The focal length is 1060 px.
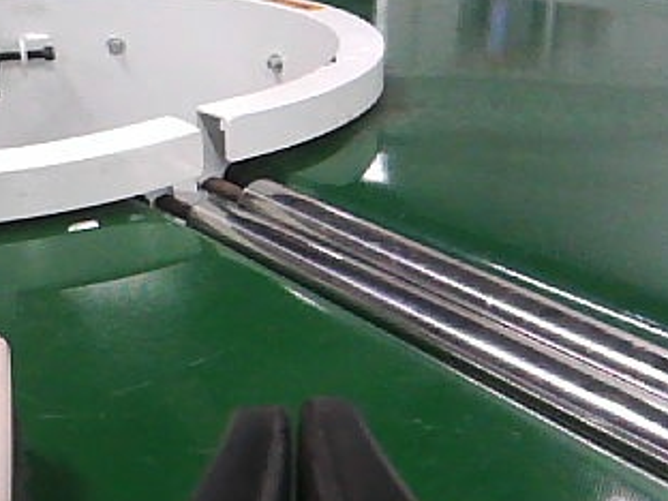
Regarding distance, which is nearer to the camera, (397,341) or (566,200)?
(397,341)

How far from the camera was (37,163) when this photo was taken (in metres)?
0.623

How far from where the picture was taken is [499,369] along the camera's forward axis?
0.484 meters

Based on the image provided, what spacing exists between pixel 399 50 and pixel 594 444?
0.680 meters

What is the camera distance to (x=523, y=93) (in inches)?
35.46

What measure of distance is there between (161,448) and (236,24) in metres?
0.739

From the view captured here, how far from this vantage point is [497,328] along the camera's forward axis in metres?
0.519

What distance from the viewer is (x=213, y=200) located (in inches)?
26.39

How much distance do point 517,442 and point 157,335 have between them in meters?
0.180

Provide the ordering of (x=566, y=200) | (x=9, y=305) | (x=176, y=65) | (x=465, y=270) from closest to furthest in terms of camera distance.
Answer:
(x=9, y=305) < (x=465, y=270) < (x=566, y=200) < (x=176, y=65)

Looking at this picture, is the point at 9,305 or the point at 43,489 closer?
the point at 43,489

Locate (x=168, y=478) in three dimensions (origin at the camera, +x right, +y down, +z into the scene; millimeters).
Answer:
(-64, 88, 409)

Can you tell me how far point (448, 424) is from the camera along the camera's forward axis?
442 millimetres

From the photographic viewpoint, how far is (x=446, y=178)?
71.3cm

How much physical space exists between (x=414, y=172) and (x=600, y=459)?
1.102ft

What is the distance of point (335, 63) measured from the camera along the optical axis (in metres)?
0.845

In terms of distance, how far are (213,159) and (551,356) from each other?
29.4 centimetres

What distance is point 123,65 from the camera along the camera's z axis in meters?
1.150

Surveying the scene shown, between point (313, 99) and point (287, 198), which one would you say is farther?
point (313, 99)

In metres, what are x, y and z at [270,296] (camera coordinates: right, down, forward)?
(-0.033, 0.024, 0.548)

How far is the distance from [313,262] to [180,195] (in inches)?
5.18

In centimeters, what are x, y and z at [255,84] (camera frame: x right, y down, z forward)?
(-8.1, -17.3, 109.1)

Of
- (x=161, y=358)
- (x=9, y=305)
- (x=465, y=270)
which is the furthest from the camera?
(x=465, y=270)
